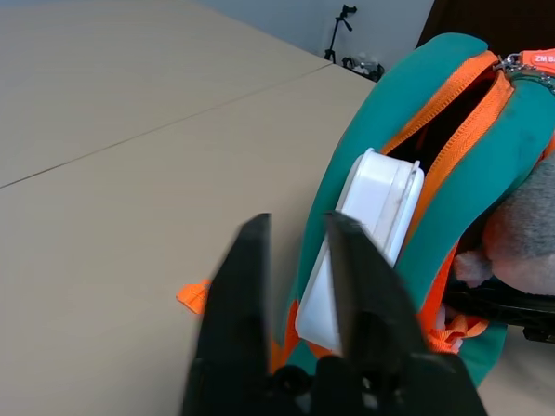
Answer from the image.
- Locate an orange tag and estimate the distance from the camera (millimeters). Answer "N/A" if you can't see it.
- (546,58), 185mm
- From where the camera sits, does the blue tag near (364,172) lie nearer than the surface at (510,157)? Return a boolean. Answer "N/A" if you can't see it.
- N/A
